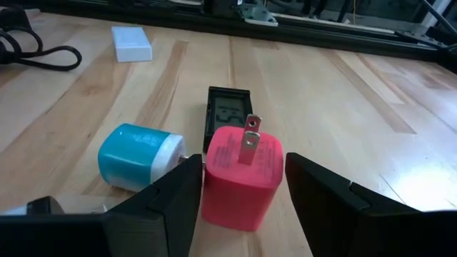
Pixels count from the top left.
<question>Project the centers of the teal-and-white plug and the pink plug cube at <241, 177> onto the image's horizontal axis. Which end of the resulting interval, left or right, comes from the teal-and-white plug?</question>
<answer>left</answer>
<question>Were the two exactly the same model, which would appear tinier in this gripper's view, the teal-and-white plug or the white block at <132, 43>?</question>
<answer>the white block</answer>
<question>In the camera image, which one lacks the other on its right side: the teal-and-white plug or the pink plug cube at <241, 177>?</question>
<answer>the pink plug cube</answer>
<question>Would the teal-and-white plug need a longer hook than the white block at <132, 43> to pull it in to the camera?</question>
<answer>no</answer>
